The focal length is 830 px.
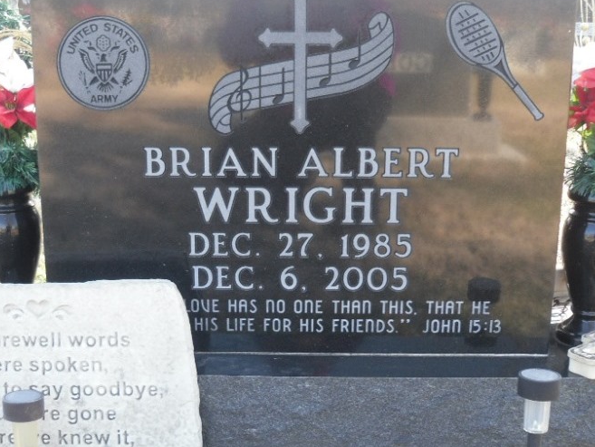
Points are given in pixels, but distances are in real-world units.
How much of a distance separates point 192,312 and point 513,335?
3.95ft

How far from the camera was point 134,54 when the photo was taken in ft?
9.55

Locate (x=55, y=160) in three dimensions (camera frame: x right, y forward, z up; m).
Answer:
(-0.87, 2.97, 0.23)

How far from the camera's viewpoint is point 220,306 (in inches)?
121

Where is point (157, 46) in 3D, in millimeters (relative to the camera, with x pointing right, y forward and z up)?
(-491, 2905, 617)

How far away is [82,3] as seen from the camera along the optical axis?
9.48ft

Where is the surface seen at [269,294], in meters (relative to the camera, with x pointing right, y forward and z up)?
(-0.10, 3.07, -0.26)

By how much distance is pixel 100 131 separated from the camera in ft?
9.69

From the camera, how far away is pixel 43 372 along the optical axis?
2794 millimetres

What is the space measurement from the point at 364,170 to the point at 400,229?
0.84 feet

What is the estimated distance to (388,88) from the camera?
2.93m

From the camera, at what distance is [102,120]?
9.66ft

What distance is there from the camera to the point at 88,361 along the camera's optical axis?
279 centimetres

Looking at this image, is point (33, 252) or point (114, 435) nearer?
point (114, 435)

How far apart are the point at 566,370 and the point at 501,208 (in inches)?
25.4

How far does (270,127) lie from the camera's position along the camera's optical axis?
116 inches

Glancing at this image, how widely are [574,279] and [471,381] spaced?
652 millimetres

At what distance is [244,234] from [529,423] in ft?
3.85

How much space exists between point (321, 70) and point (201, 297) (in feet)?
3.07
